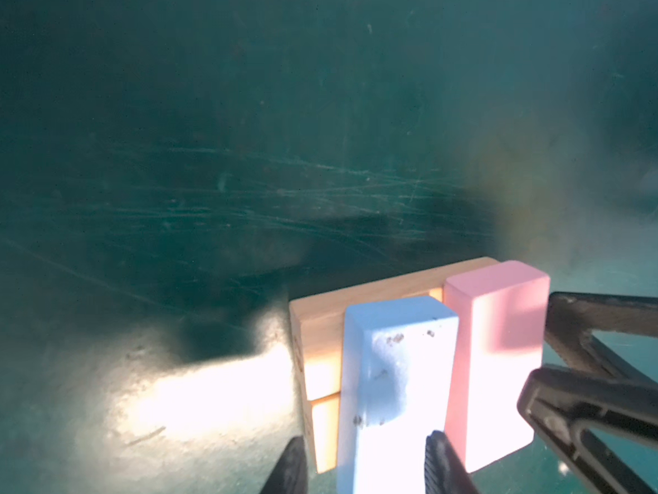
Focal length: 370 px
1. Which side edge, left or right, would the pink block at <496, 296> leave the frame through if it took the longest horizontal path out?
left
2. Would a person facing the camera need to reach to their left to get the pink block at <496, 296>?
yes
